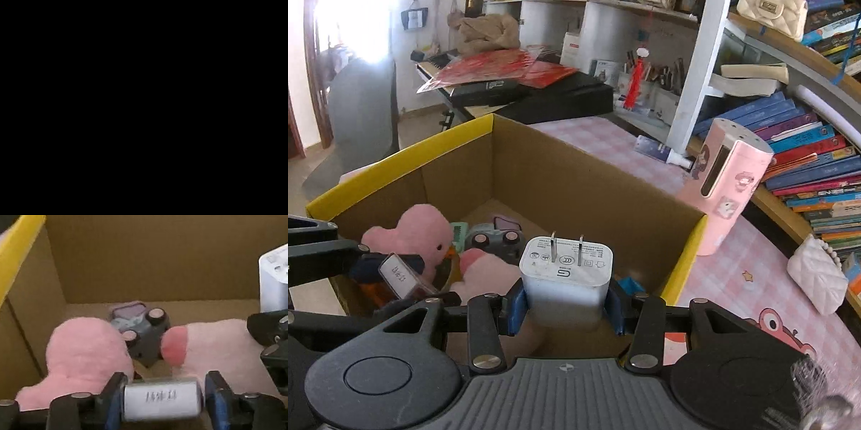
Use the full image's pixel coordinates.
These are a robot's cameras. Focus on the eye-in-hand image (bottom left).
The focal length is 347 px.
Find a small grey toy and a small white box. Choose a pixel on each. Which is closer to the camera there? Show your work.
Small grey toy: at (141, 325), depth ≈ 24.6 cm
Small white box: at (160, 399), depth ≈ 12.5 cm
Depths: 12.5 < 24.6
Answer: small white box
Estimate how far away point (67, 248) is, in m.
0.284
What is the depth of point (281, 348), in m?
0.115
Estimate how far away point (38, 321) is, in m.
0.249
